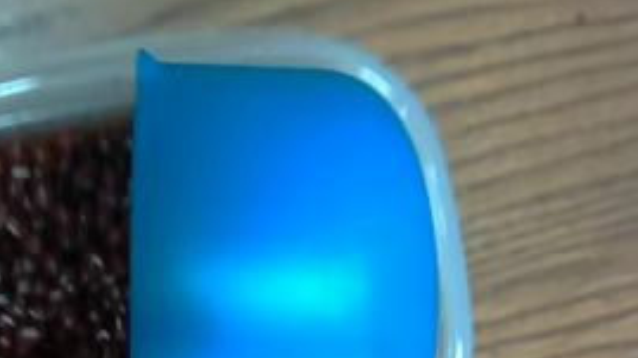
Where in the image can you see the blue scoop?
(285, 295)

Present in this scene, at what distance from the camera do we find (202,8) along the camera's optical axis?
24.1 cm

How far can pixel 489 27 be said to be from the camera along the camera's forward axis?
0.951 feet

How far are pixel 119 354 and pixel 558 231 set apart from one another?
17.5cm

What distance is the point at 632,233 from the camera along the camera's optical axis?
1.049 ft

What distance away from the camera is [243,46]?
247 millimetres

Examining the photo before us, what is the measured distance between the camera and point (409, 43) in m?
0.28

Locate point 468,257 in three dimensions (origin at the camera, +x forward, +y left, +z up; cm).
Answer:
(28.7, -5.1, -2.8)

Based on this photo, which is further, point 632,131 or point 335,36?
point 632,131

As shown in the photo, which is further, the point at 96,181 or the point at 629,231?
the point at 629,231

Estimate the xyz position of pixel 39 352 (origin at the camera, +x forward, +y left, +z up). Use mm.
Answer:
(190, 73, -45)

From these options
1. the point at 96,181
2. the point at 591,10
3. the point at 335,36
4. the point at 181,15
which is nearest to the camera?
the point at 96,181

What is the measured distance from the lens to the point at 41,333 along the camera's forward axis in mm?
190

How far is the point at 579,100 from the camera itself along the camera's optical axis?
30.8 cm

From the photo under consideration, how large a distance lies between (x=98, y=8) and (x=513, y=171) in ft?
0.52

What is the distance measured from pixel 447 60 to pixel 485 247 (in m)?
0.07

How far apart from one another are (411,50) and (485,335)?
10.4 centimetres

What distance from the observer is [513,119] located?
29.4 centimetres
